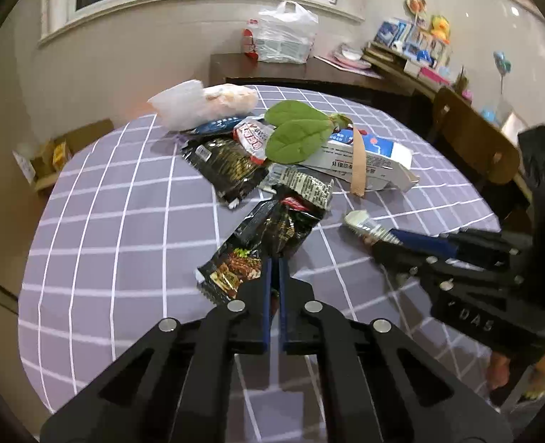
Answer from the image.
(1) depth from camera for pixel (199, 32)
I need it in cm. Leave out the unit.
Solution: 62.0
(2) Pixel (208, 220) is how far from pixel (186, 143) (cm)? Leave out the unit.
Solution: 9.9
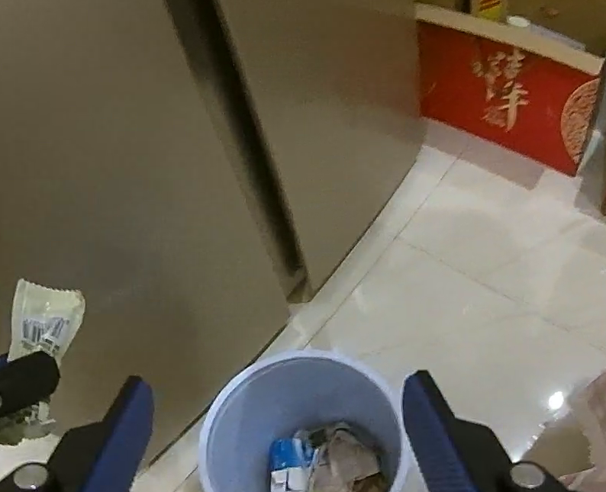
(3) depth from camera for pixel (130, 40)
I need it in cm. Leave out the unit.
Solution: 37.0
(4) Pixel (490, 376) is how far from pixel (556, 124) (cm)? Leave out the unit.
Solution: 56.7
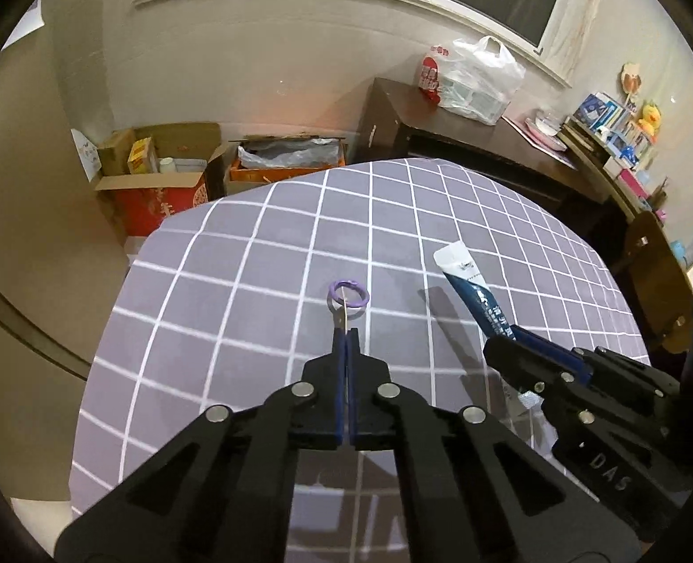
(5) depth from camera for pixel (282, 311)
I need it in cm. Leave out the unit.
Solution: 14.3
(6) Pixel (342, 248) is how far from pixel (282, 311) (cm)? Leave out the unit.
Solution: 5.9
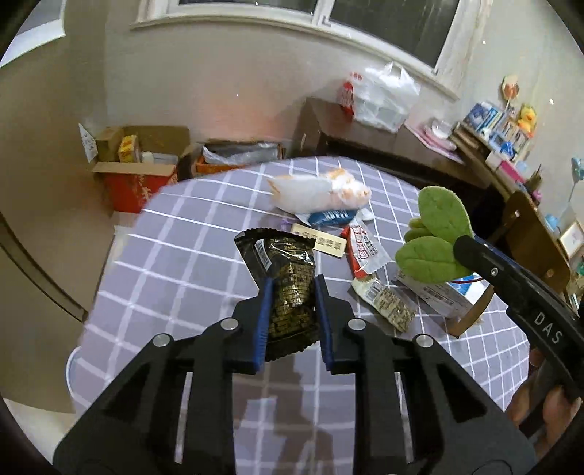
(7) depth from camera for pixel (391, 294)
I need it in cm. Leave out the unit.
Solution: 19.4
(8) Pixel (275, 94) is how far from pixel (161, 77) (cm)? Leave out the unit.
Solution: 52.7
